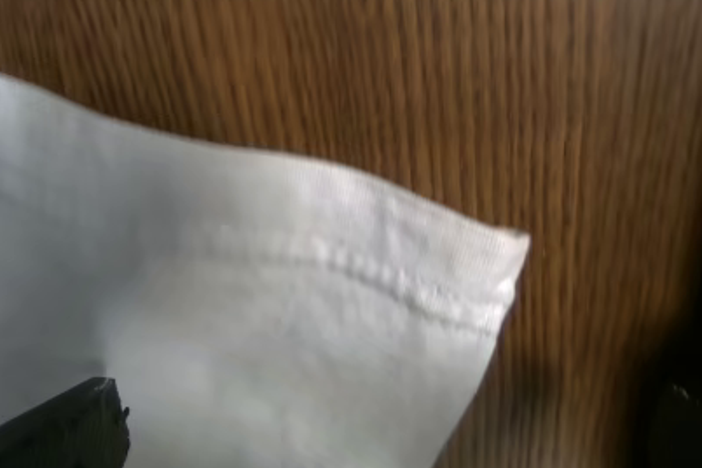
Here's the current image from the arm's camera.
Compute the x-y correction (tool frame, no approach) needed to point the gripper at the white cloth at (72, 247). Roughly is fine. Don't use digits.
Answer:
left: six centimetres; up: two centimetres
Forward gap along the approach axis between gripper tips and the white cloth? Roughly is fine. Don't use digits.
Answer:
two centimetres
